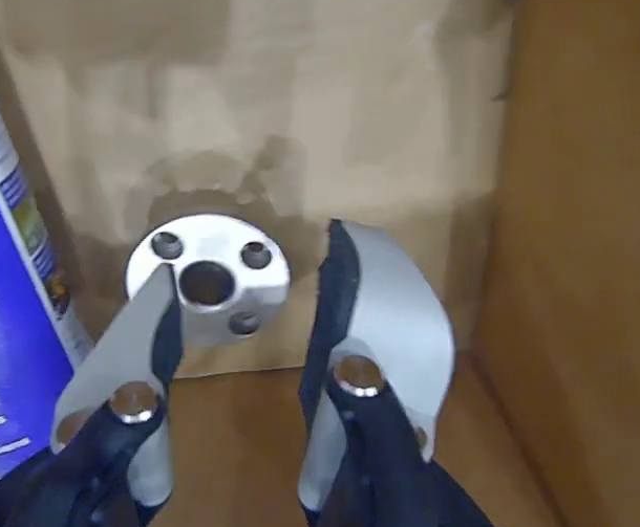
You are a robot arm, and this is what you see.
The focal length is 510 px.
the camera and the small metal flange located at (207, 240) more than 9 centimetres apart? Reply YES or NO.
YES

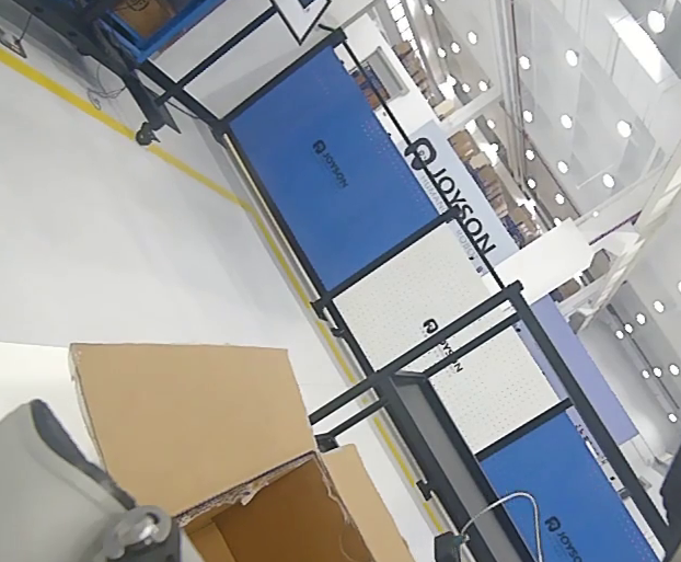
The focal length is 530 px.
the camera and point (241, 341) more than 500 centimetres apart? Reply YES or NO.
NO

